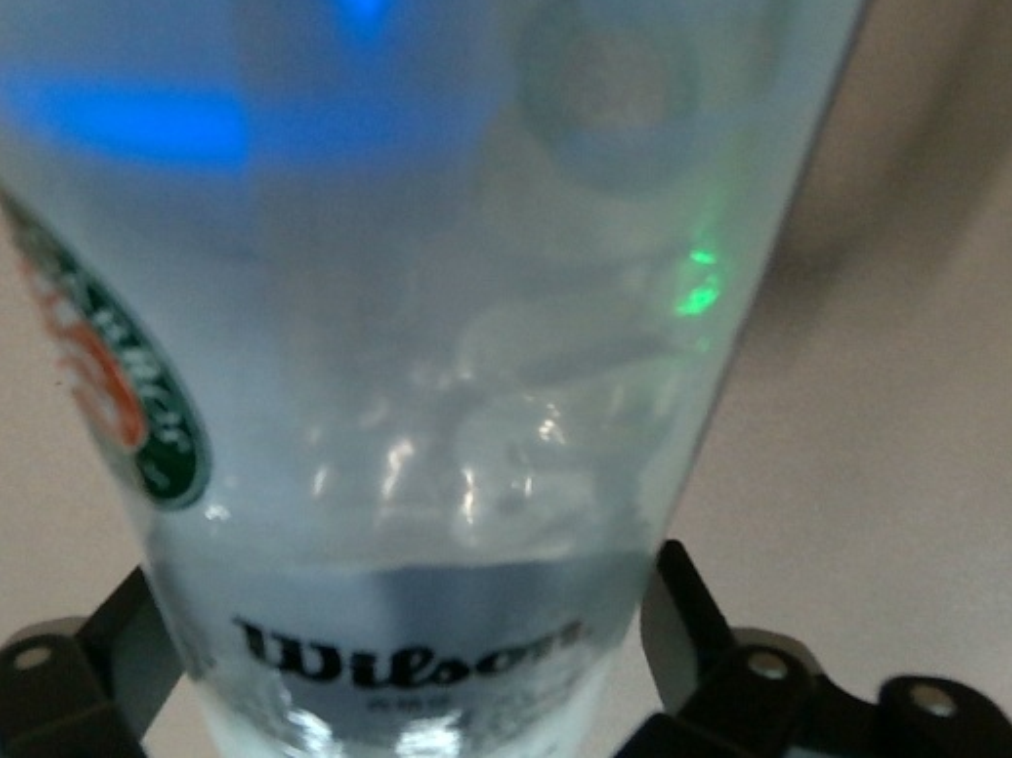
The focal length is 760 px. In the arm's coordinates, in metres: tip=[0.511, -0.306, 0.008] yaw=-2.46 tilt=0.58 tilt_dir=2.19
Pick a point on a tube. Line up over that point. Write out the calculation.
Tube: pixel (428, 311)
Spot straight below the gripper: (432, 506)
Offset right in the image ≈ 0.012 m
Offset up in the image ≈ 0.119 m
Image right, in the arm's axes = (cos(yaw), sin(yaw)) = (cos(-2.46), sin(-2.46)) = (-0.777, -0.630)
Image up, in the arm's axes = (-sin(yaw), cos(yaw)) = (0.630, -0.777)
Move = offset right × image right + offset up × image up = 0.012 × (-0.777, -0.630) + 0.119 × (0.630, -0.777) = (0.066, -0.100) m
Target = tip + move = (0.511, -0.306) + (0.066, -0.100) = (0.577, -0.406) m
Length of the move = √(0.066² + (-0.100)²) = 0.120 m
Already lined up (within 0.02 m)? 0.120 ≥ 0.02, so no
